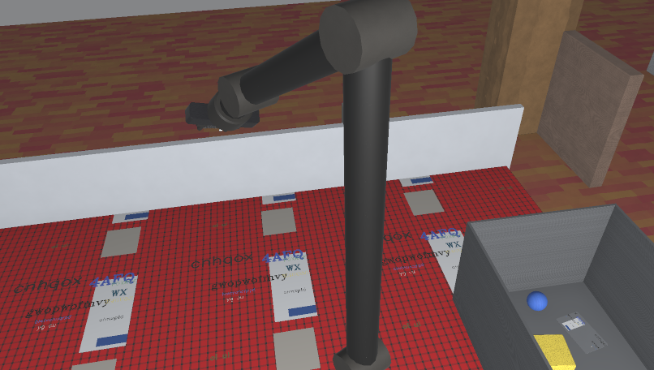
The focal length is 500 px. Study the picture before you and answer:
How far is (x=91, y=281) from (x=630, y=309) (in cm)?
112.1

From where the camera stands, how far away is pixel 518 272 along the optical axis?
1039 millimetres

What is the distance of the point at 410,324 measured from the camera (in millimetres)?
1020

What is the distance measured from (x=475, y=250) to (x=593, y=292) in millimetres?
348

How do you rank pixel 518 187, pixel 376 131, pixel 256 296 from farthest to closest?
pixel 518 187, pixel 256 296, pixel 376 131

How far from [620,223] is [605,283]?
14.2cm

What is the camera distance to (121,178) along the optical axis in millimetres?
1258

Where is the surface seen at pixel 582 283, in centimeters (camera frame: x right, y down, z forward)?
(55.5, 21.4, 108.8)

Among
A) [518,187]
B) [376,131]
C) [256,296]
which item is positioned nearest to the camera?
[376,131]

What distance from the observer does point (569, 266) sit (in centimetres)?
105.3

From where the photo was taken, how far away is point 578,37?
243.1 cm

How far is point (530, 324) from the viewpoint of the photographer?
1.009m

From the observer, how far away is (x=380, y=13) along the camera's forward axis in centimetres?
47.7

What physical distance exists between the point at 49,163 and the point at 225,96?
2.118ft

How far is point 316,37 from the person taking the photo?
0.553m

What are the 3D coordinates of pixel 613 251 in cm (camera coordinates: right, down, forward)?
(56.1, 13.1, 98.1)

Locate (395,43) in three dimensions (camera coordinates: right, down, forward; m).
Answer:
(0.068, -0.139, 0.494)

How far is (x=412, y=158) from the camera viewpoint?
1372 millimetres

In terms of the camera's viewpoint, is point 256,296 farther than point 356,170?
Yes

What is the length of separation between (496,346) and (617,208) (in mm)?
363

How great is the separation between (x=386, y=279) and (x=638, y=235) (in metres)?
0.495
